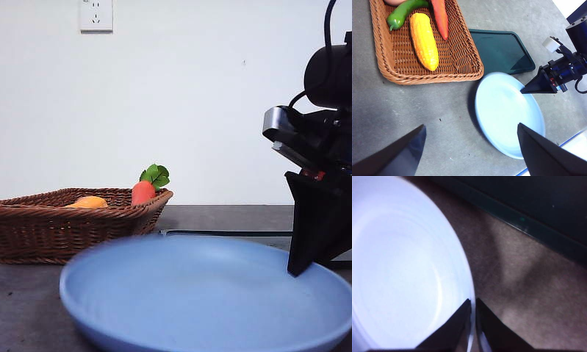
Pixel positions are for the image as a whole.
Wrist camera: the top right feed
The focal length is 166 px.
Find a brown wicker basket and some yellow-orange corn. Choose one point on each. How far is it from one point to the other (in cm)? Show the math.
Brown wicker basket: at (392, 75), depth ≈ 25.6 cm
Yellow-orange corn: at (424, 40), depth ≈ 33.0 cm
Offset in the image plane ≈ 8.0 cm
Depth offset = 33.0 - 25.6 = 7.4 cm
Straight-line distance = √(offset in the image plane² + depth offset²) = √(8.0² + 7.4²) = 10.9 cm
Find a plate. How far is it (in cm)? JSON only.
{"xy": [506, 113], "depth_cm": 40.7}
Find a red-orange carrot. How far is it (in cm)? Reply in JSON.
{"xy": [440, 18], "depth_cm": 40.5}
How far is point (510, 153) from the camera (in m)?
0.332
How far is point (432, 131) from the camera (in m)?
0.310
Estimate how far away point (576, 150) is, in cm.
46.4
